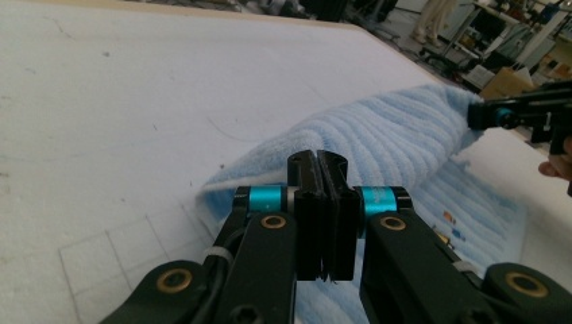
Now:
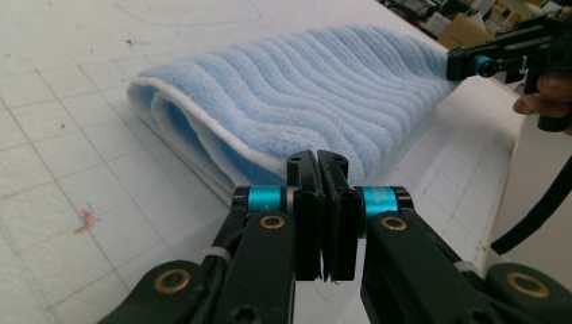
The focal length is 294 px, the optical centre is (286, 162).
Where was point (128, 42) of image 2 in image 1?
[221, 167]
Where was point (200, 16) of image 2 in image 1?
[281, 124]
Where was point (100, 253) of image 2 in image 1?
out of view
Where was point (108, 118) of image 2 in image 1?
hidden
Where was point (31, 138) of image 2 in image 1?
hidden
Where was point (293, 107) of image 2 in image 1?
hidden
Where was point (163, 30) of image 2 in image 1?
[251, 146]
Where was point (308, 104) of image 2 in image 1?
hidden
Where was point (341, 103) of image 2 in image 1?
hidden
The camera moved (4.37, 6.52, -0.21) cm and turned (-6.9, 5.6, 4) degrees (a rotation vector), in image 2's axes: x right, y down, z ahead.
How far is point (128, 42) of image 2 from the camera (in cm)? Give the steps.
In image 1: (221, 167)
Lens distortion: small
Without the rotation = (221, 167) rotated by (6.9, -5.6, -4) degrees = (189, 137)
Parallax in y = 137 − 42 = 95 px
Pixels from centre = 137 − 162 = -25 px
Depth = (focal length × move down − pixels from centre × move ahead) / parallax = (294 × 6.52 − (-25) × (-0.21)) / 95 = (1916.88 − 5.25) / 95 = 1911.63 / 95 = 20.1 cm
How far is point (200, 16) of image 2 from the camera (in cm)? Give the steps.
In image 1: (281, 124)
Lens distortion: small
Without the rotation = (281, 124) rotated by (6.9, -5.6, -4) degrees = (248, 88)
Parallax in y = 88 − 16 = 72 px
Pixels from centre = 88 − 162 = -74 px
Depth = (focal length × move down − pixels from centre × move ahead) / parallax = (294 × 6.52 − (-74) × (-0.21)) / 72 = (1916.88 − 15.54) / 72 = 1901.34 / 72 = 26.4 cm
